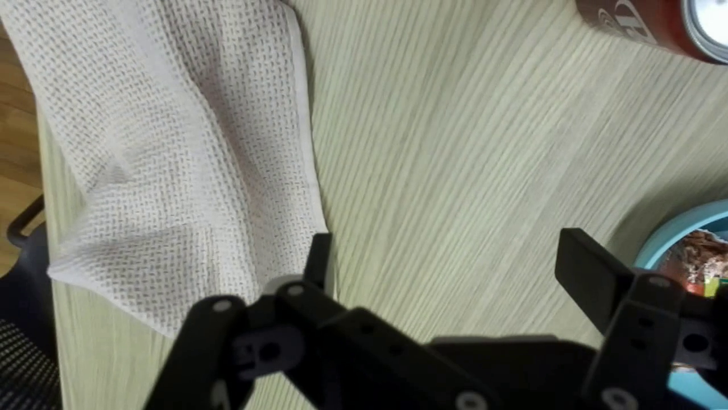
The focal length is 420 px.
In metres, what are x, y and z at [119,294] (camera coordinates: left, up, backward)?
(0.148, -0.056, -0.248)

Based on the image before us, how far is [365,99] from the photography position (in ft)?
0.863

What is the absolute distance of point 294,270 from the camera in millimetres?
322

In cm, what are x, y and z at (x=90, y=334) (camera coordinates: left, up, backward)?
(26.4, -12.7, -39.5)

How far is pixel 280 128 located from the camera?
269 mm

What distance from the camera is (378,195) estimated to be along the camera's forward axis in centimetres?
29.3

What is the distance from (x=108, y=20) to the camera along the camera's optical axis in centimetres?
24.6

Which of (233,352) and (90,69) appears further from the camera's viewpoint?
(90,69)

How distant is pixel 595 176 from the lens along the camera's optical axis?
0.890ft

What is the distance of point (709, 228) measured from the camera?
10.81 inches

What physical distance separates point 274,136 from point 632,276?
0.215 metres

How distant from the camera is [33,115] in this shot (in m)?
1.111

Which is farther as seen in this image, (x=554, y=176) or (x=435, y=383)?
(x=554, y=176)

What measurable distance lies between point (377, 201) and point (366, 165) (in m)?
0.028

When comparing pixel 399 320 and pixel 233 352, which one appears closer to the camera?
pixel 233 352

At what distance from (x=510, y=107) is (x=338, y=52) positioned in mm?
111
